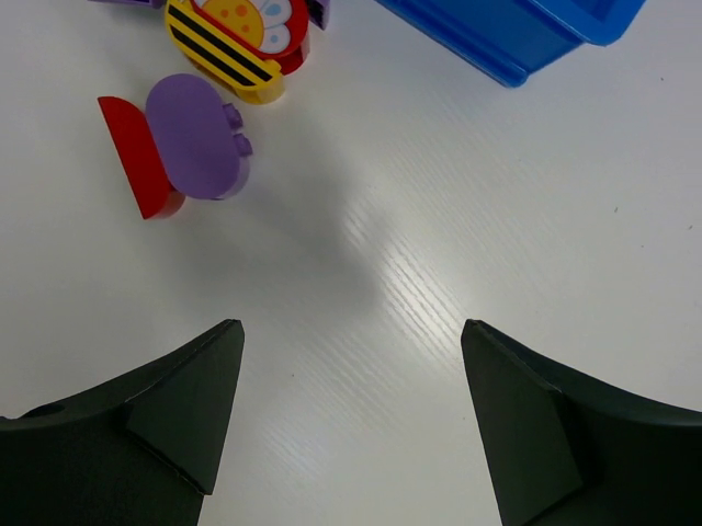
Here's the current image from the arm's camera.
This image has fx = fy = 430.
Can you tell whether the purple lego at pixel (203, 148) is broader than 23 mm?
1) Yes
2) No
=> 1
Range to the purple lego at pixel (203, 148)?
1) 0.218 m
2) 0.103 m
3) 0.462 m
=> 1
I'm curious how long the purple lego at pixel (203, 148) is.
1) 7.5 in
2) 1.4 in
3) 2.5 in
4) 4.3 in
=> 3
